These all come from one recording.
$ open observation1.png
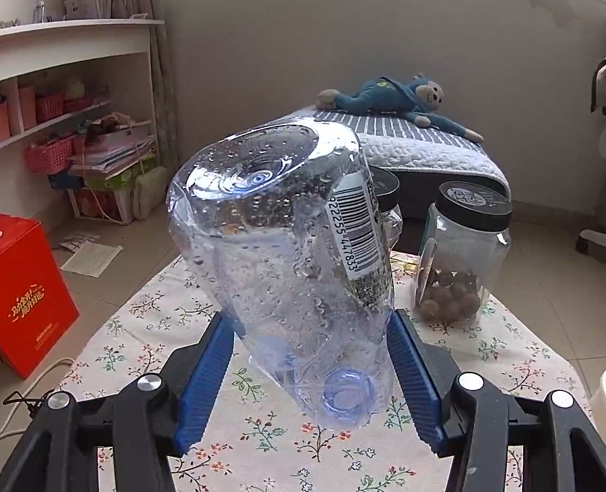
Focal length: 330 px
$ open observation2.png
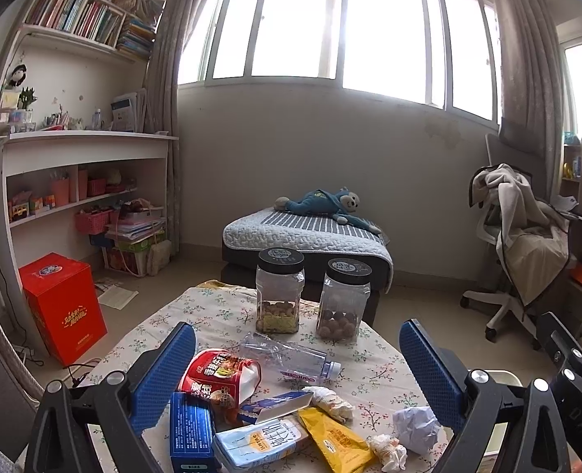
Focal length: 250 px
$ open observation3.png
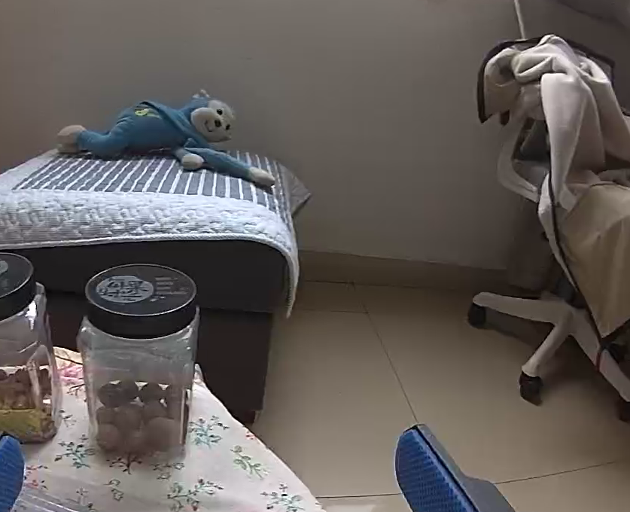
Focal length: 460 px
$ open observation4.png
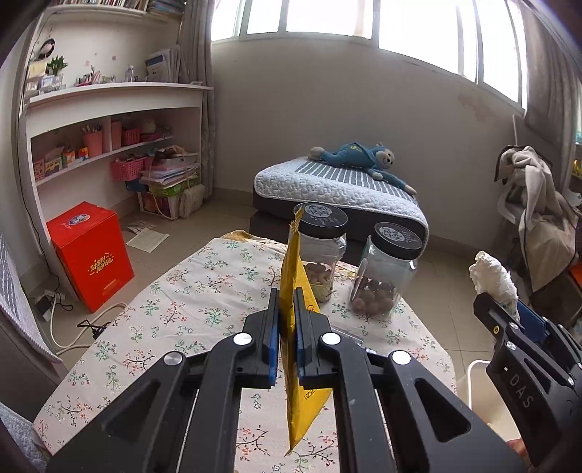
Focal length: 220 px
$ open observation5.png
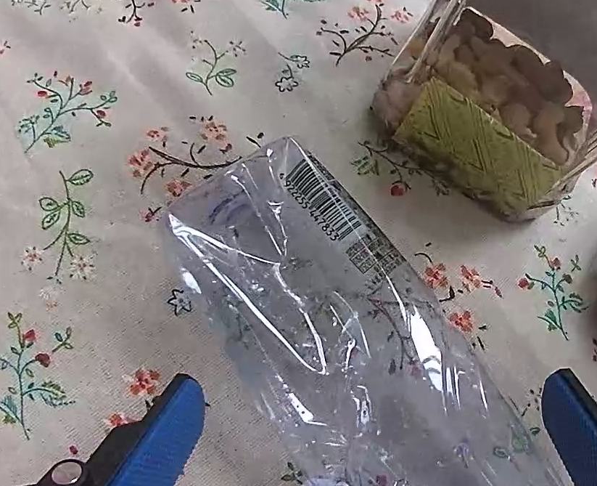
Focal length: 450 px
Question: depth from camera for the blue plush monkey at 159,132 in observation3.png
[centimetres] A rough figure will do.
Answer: 87

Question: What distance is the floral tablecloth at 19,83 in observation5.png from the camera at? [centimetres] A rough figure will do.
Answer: 17

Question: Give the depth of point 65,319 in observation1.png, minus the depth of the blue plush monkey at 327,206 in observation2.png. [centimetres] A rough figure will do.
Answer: -41

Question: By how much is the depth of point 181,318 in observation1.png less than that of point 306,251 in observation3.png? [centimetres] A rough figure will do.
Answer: 94

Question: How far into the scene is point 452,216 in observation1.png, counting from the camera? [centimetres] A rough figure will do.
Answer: 32

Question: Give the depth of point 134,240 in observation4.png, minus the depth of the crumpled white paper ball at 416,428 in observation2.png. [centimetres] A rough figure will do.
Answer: 71

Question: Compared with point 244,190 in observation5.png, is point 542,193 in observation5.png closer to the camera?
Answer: no

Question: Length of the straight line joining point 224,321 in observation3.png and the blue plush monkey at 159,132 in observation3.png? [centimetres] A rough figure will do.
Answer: 43

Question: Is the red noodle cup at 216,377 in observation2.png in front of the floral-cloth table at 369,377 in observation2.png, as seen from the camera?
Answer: yes

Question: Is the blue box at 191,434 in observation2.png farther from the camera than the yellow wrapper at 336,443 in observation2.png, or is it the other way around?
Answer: yellow wrapper

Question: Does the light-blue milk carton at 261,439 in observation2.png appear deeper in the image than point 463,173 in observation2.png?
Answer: no

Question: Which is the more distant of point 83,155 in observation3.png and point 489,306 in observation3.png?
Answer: point 489,306 in observation3.png

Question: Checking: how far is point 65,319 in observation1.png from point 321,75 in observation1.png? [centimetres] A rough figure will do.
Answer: 111

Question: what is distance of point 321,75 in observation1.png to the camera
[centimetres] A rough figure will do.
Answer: 106

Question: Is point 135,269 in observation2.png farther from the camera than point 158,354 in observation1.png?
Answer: yes

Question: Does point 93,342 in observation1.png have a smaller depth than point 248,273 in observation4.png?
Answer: yes

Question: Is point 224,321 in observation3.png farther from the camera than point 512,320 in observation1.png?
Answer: yes

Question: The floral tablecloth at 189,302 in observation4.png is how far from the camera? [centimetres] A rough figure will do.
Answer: 38

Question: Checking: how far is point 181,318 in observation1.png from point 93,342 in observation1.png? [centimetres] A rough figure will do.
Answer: 12

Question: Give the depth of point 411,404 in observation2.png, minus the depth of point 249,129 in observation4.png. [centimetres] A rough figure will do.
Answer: -84

